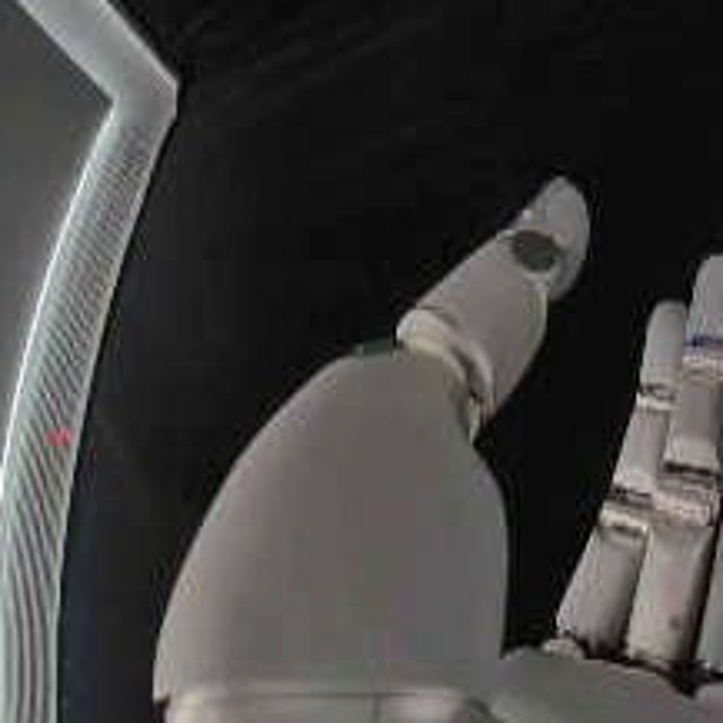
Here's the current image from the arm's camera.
Which is at less depth: the spot at pixel (208, 244) or the spot at pixel (618, 138)?
=> the spot at pixel (618, 138)
Quick one: the spot at pixel (421, 8) nearer the lens than the spot at pixel (231, 98)?
=> yes
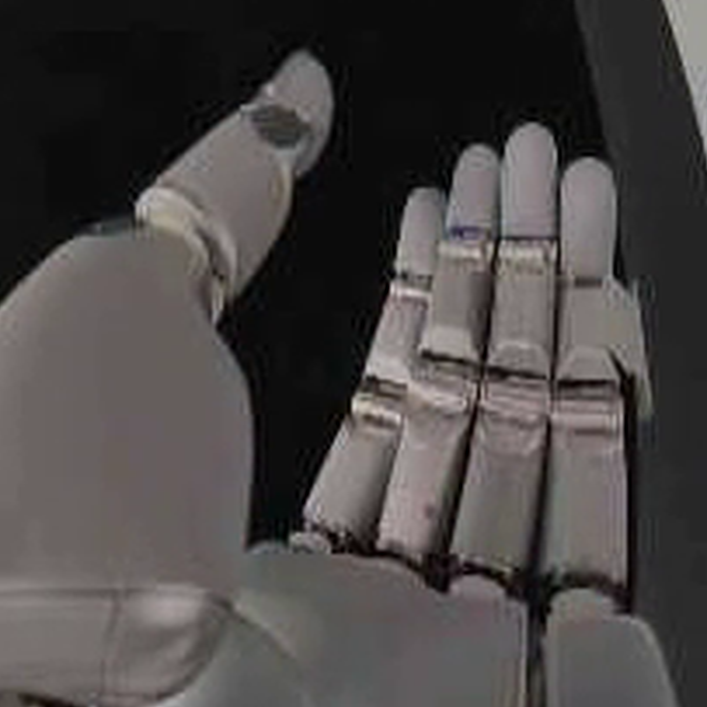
Which is at less depth: the spot at pixel (416, 78) or the spot at pixel (628, 141)?
=> the spot at pixel (628, 141)
Quick one: the spot at pixel (607, 43) nearer the lens than the spot at pixel (60, 113)?
=> yes
